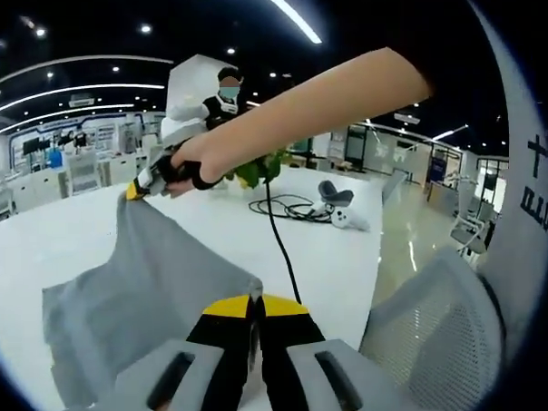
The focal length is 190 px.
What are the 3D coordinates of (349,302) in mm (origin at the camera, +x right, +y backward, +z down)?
(138, -295, 173)

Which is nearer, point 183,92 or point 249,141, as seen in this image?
point 249,141

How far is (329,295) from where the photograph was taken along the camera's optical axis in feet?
1.028

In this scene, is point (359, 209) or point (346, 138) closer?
point (359, 209)

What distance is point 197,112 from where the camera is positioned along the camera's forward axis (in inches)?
9.54

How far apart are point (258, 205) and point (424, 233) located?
3.493 metres

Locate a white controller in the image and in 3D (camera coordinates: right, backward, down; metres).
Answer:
(347, 219), at (0.236, -0.590, 0.043)

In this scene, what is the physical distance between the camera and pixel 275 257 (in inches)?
16.35

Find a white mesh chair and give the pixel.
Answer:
[437, 327]

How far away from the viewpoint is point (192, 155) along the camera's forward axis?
0.230 meters

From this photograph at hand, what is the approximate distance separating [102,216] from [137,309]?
47.0cm

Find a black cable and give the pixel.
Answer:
(281, 246)

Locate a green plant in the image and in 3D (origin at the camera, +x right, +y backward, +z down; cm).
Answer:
[257, 171], at (-5.9, -66.9, -12.1)

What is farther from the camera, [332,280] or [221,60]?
[221,60]

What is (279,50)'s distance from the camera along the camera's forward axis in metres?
2.875

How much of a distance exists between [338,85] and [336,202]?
651 mm

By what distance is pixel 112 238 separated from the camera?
0.367m

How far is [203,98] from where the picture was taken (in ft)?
9.555

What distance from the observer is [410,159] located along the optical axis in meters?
5.239

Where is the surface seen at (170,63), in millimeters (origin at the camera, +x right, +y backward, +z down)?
(-2287, -2986, -3226)

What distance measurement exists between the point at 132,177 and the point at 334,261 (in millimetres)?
2779

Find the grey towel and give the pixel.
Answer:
[151, 288]
